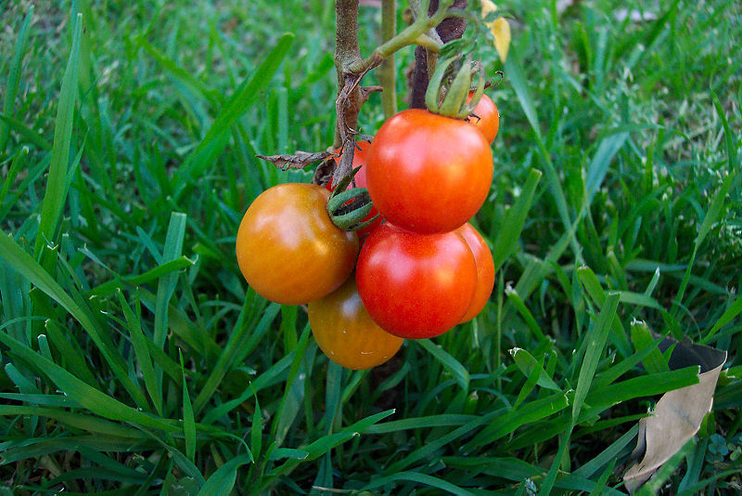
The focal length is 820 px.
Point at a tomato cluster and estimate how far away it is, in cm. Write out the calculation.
Position in the image: (394, 251)
Edges: (281, 303), (498, 124)
Apparent size = √((498 - 281)² + (303 - 124)²) = 281 px
Real size ≈ 9.0 cm
Distance = focal length · real size / apparent size = 820 · 9.0 / 281 = 26.3 cm
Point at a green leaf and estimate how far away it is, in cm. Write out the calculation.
Position in the image: (230, 118)
Edges: (174, 198), (291, 34)
Apparent size = √((291 - 174)² + (198 - 34)²) = 201 px
Real size ≈ 9.1 cm
Distance = focal length · real size / apparent size = 820 · 9.1 / 201 = 37.1 cm
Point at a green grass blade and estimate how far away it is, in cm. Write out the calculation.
Position in the image: (59, 149)
Edges: (37, 256), (80, 15)
Apparent size = √((80 - 37)² + (256 - 15)²) = 245 px
Real size ≈ 9.7 cm
Distance = focal length · real size / apparent size = 820 · 9.7 / 245 = 32.5 cm
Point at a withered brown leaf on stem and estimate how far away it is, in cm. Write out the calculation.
Position in the image: (296, 159)
Edges: (259, 158), (337, 155)
Apparent size = √((337 - 259)² + (158 - 155)²) = 78 px
Real size ≈ 2.6 cm
Distance = focal length · real size / apparent size = 820 · 2.6 / 78 = 27.3 cm
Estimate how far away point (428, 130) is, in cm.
23.7
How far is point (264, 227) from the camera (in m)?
0.267
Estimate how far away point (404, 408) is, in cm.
36.1
